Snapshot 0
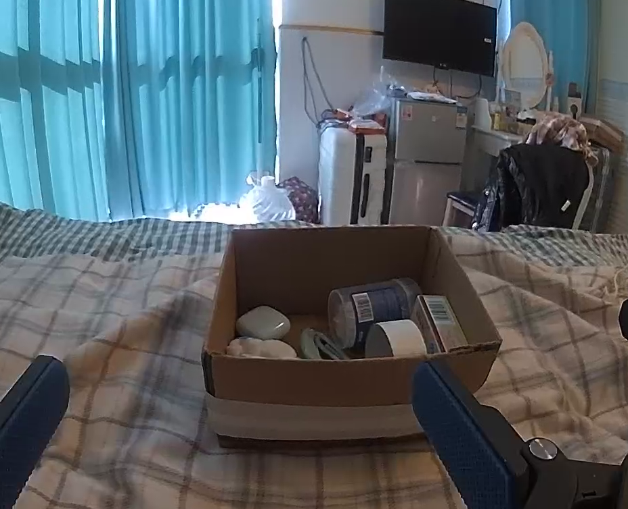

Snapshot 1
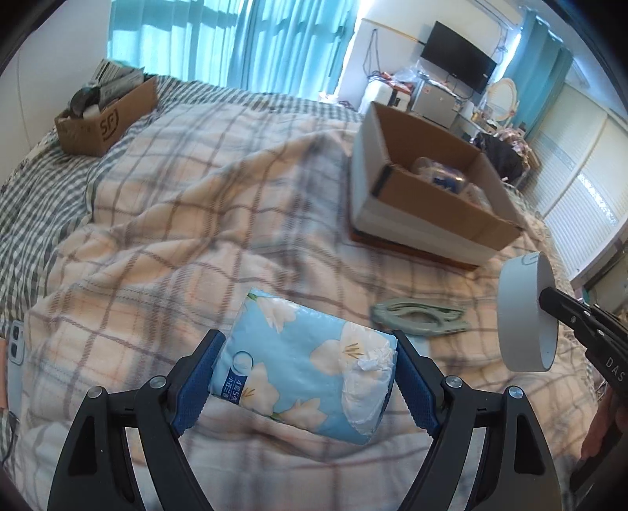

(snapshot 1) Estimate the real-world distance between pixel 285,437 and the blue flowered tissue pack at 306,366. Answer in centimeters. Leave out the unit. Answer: 9.3
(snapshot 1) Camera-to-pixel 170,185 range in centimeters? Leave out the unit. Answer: 23.2
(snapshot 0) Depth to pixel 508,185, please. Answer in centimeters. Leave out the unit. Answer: 138.4
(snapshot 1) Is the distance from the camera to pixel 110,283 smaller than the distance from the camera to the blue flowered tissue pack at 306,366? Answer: no
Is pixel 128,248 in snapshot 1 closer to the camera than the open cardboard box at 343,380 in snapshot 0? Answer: yes
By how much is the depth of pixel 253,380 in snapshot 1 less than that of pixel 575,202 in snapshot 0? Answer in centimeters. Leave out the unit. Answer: 120.3
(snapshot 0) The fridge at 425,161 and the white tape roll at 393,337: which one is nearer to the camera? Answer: white tape roll
